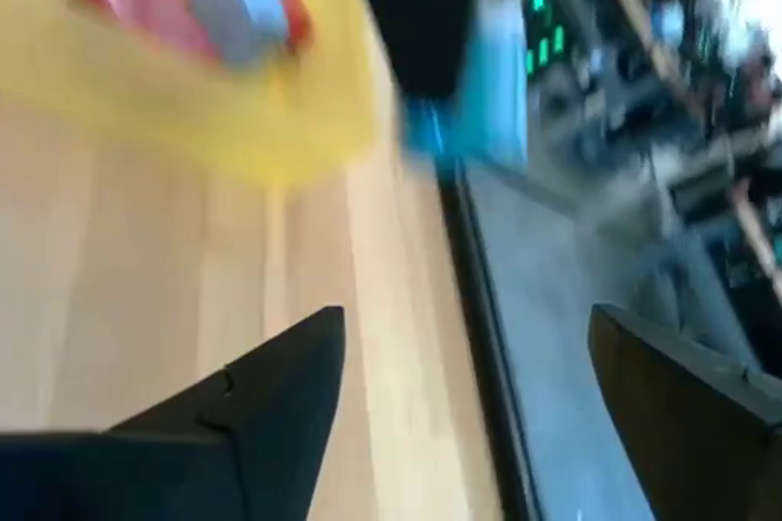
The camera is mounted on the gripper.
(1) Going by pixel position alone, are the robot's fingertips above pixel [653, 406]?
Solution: yes
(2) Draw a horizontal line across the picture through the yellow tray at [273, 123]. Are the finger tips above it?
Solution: no
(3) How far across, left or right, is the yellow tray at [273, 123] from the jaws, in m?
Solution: 0.082 left
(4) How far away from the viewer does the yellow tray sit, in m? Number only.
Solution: 0.231
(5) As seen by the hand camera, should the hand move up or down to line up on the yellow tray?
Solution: up
